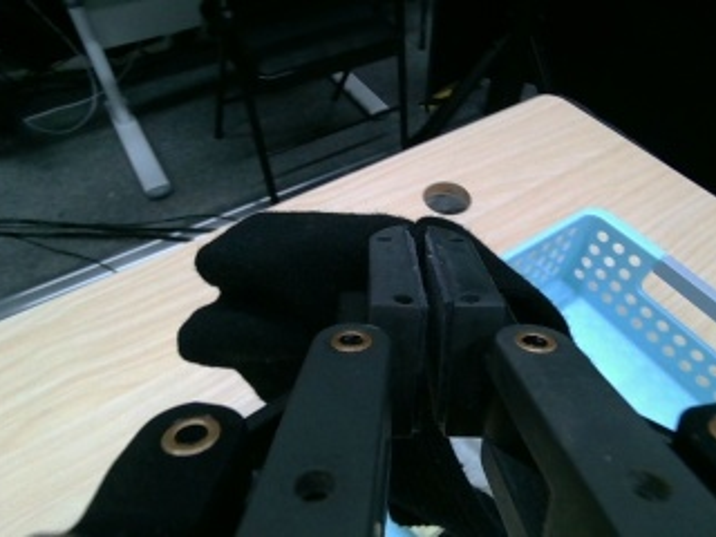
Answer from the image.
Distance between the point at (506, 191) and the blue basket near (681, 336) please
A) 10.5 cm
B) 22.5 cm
B
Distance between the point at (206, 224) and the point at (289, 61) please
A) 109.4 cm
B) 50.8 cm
B
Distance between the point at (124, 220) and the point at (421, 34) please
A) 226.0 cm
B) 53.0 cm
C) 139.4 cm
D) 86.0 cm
C
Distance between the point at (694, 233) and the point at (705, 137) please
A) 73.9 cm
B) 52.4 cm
B
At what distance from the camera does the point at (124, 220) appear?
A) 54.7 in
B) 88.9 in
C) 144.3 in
A
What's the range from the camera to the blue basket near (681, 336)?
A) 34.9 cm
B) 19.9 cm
A
